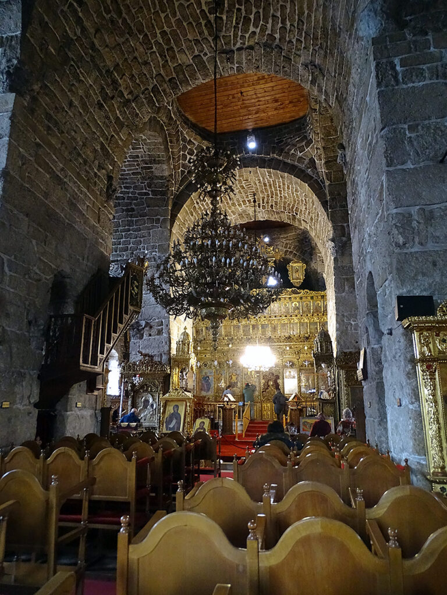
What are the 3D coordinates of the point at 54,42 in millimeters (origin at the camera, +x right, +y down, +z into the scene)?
(-2529, -3826, 6066)

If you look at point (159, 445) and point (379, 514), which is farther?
point (159, 445)

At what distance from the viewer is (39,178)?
603 centimetres

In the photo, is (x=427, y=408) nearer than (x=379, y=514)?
No

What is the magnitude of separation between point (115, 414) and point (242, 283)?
10.7 meters

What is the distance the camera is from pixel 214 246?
7.76 meters

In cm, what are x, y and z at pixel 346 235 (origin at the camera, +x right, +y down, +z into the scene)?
(333, -169, 1097)

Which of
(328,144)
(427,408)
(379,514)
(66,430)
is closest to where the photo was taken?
(379,514)

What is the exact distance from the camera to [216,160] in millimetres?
8375

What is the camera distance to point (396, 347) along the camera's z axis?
4.31 m

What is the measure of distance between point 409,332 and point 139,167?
394 inches

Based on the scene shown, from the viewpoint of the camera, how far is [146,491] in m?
4.25

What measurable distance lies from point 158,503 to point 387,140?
4.84 m

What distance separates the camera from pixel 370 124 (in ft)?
16.4

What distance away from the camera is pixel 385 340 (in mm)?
4844

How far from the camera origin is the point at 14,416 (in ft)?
17.5

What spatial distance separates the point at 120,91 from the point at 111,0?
1.46 m

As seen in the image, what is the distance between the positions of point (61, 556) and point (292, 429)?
850cm

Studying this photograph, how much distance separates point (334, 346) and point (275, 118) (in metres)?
7.21

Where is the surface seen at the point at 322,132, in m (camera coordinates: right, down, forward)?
(2.53, -4.24, 10.41)

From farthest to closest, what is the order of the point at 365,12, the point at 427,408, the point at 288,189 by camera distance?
the point at 288,189, the point at 365,12, the point at 427,408

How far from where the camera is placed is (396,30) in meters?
4.69

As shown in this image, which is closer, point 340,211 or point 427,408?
point 427,408
